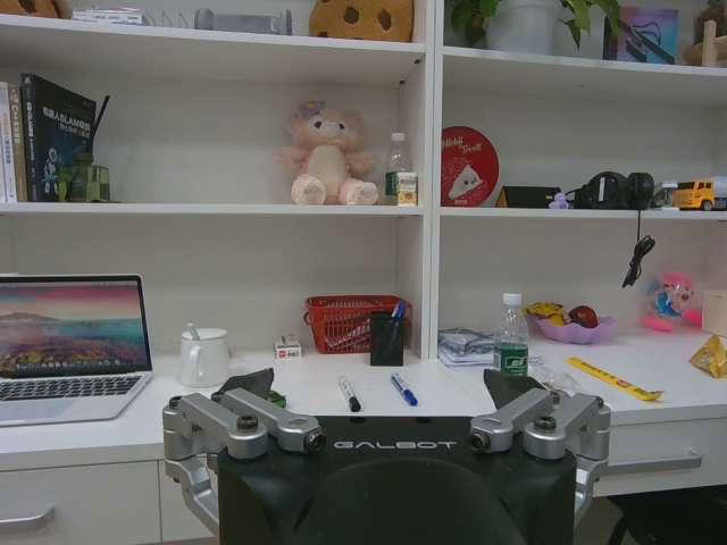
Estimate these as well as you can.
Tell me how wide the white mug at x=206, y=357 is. ~8.5 cm
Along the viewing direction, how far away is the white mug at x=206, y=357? ~81.4 cm
